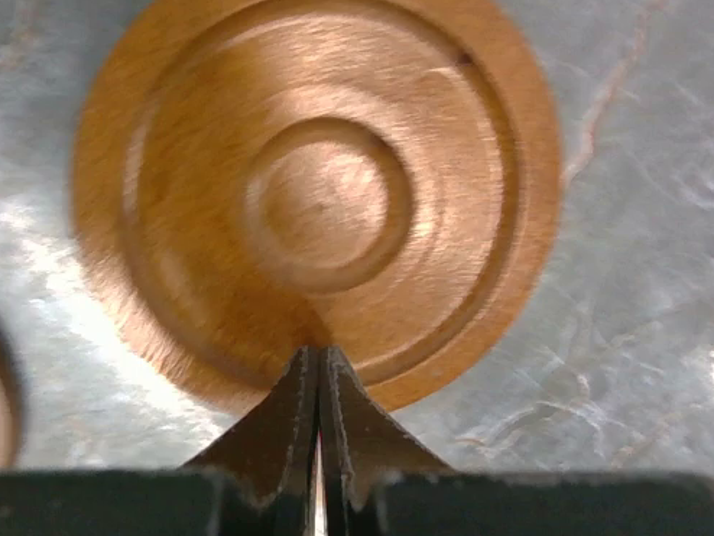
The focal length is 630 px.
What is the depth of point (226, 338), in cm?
14.9
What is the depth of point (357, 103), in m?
0.134
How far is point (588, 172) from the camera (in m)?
0.157
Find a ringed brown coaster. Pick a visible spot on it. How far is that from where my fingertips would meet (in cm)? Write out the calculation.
Where the fingertips would meet: pixel (320, 360), depth ≈ 14.9 cm
Ringed brown coaster: pixel (317, 155), depth ≈ 13.8 cm
Ahead = object depth - fingertip depth = 13.8 - 14.9 = -1.1 cm
Right of the fingertips ≈ -0.1 cm
Down from the fingertips ≈ -4.6 cm
Straight-line distance = √(ahead² + right² + down²) = √((-1.1)² + (-0.1)² + (-4.6)²) = 4.7 cm
